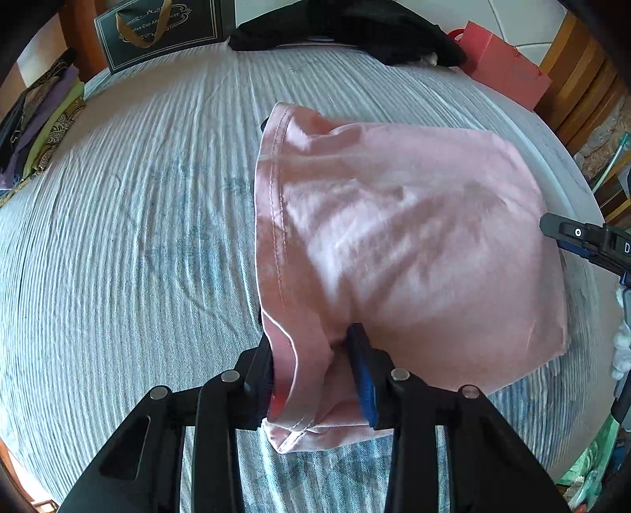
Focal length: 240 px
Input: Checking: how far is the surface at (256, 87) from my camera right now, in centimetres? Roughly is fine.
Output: 21 cm or so.
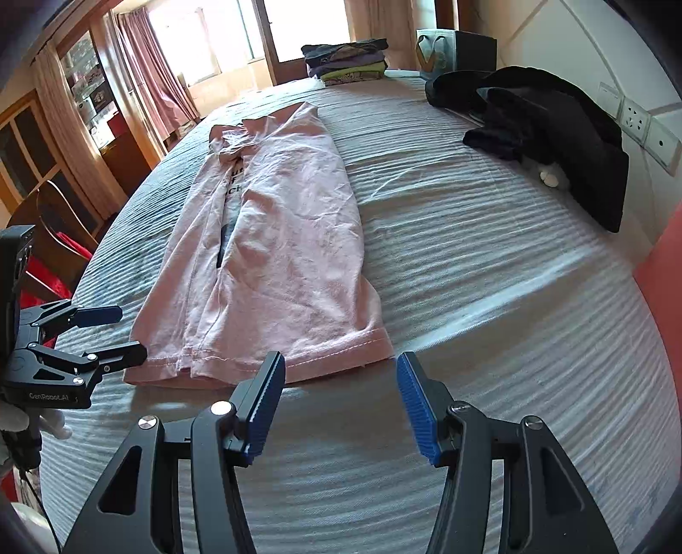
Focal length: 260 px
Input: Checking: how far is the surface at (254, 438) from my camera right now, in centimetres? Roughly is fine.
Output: 7 cm or so.
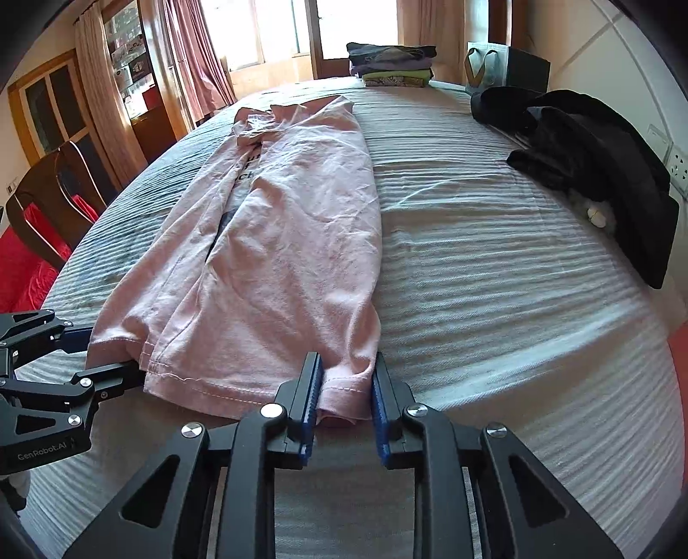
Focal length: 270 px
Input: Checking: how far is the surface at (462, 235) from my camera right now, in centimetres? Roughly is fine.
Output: 18 cm or so.
